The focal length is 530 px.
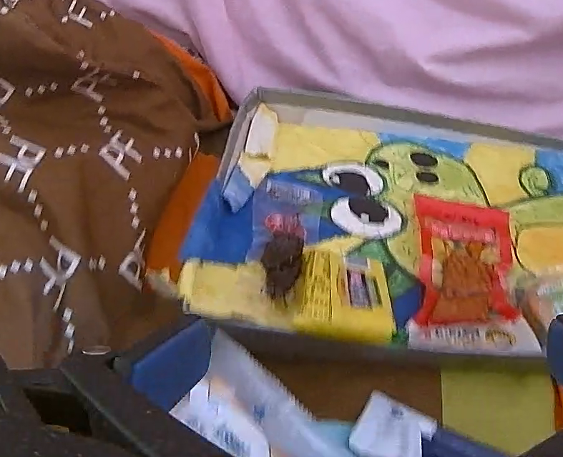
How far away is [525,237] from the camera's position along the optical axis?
1.263 feet

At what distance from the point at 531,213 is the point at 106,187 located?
0.33 meters

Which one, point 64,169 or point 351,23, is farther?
point 351,23

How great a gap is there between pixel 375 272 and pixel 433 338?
6.0cm

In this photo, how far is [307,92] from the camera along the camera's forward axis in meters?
0.45

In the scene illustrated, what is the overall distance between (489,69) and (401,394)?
32.6 cm

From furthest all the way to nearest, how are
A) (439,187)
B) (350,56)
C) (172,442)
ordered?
(350,56) → (439,187) → (172,442)

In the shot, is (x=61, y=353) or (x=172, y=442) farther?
(x=61, y=353)

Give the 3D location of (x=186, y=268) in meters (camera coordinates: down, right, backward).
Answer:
(0.022, -0.053, -0.296)

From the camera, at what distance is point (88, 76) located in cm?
32.7

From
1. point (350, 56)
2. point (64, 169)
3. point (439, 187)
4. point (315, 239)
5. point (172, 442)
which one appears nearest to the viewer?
point (172, 442)

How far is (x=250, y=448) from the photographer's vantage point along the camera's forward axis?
236 mm

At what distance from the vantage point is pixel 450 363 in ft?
0.94

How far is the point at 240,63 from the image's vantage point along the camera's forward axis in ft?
1.55

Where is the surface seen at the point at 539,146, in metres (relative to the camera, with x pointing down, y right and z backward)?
(-0.075, 0.240, -0.456)

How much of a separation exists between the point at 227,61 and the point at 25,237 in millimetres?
257

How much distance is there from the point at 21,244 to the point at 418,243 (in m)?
0.26

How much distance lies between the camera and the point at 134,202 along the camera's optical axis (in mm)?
328

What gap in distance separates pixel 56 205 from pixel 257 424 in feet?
0.53

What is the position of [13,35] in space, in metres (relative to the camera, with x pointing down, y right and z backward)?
(-0.112, -0.170, -0.285)

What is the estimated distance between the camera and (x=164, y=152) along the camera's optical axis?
1.168ft

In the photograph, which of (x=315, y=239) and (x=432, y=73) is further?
(x=432, y=73)

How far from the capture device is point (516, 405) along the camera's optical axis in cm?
28.5
